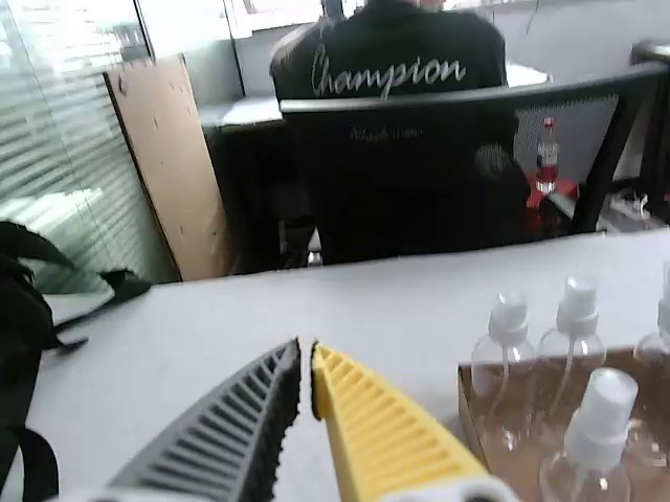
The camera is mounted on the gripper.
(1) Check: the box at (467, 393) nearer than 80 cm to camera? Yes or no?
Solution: yes
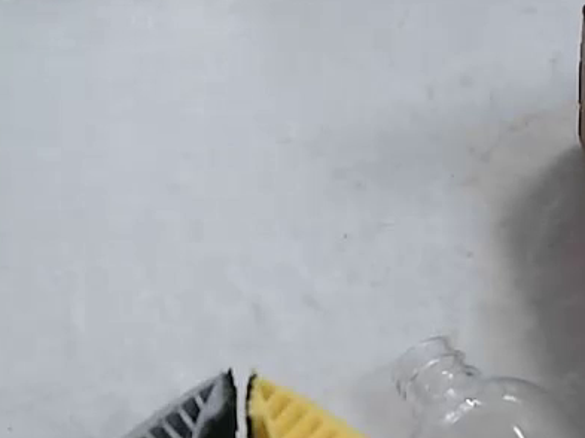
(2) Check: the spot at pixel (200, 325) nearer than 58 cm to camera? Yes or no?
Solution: yes
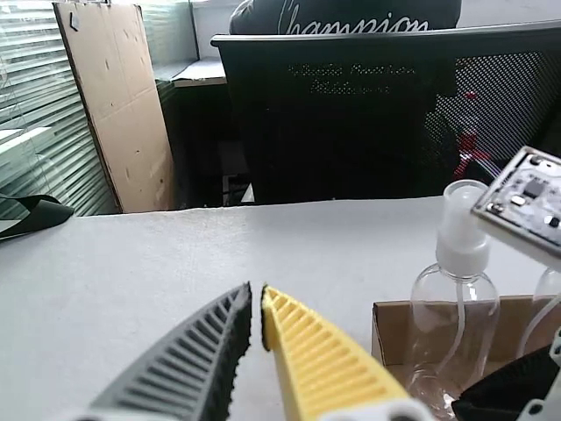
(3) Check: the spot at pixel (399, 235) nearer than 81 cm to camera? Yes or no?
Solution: yes
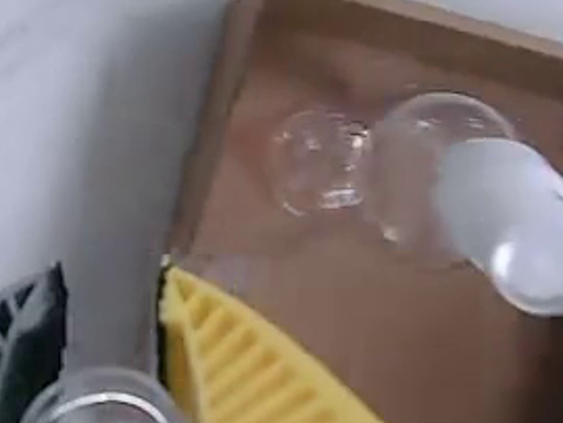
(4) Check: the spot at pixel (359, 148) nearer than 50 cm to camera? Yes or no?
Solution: yes
